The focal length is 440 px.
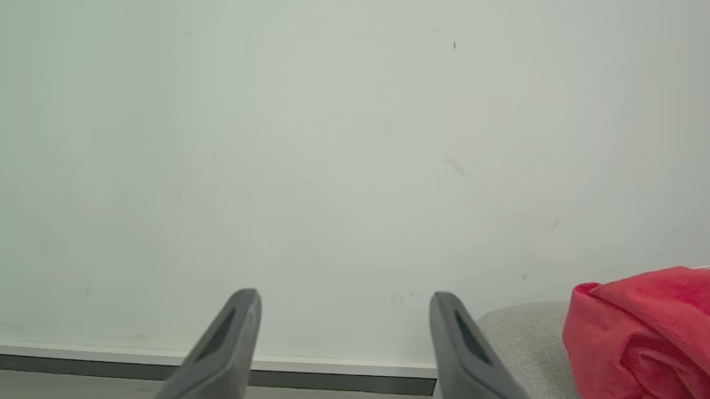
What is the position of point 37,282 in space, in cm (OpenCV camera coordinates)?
(-58.2, 14.9, 75.3)

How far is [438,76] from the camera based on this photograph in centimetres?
61.6

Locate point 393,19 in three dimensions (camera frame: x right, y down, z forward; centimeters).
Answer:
(4.9, -22.9, 60.1)

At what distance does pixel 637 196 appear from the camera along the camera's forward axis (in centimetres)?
64.3

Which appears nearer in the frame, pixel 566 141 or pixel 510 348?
pixel 510 348

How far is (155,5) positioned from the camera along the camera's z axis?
2.014 feet

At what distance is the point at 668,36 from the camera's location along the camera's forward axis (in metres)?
0.58

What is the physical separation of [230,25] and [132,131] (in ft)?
0.71

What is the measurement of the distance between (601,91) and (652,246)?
26.0cm

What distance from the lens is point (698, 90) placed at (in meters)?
0.59

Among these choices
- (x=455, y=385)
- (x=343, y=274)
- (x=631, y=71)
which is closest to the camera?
(x=455, y=385)

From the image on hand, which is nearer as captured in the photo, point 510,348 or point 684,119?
point 510,348

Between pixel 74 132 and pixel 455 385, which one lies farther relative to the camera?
pixel 74 132

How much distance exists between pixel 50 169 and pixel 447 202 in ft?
2.06

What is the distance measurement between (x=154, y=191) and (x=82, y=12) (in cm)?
25.6

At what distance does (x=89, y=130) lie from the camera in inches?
26.28

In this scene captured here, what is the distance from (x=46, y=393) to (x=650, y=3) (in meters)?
1.16

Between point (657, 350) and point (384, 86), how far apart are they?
47.3cm

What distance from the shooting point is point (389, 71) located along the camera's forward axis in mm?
620

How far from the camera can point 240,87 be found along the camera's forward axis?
25.08 inches

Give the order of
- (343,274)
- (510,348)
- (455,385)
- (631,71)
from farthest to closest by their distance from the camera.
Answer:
(343,274)
(631,71)
(510,348)
(455,385)

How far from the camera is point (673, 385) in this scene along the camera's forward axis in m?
0.24

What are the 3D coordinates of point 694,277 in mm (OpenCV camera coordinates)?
(216, 49, 265)
